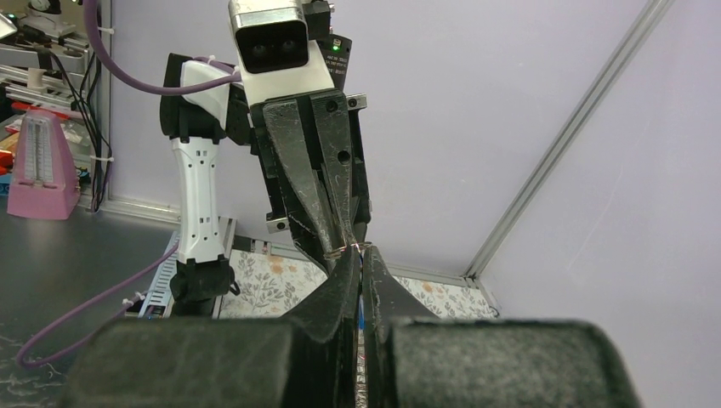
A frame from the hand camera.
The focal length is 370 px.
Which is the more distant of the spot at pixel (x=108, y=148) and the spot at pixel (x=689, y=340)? The spot at pixel (x=108, y=148)
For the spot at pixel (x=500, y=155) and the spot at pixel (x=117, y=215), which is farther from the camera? The spot at pixel (x=500, y=155)
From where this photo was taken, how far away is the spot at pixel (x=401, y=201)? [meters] Roughly 0.975 meters
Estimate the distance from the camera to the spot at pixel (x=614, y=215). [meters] Roughly 0.773 meters
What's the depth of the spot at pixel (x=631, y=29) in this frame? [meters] Roughly 0.798 meters
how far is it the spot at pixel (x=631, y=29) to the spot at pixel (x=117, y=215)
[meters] Roughly 1.199 meters
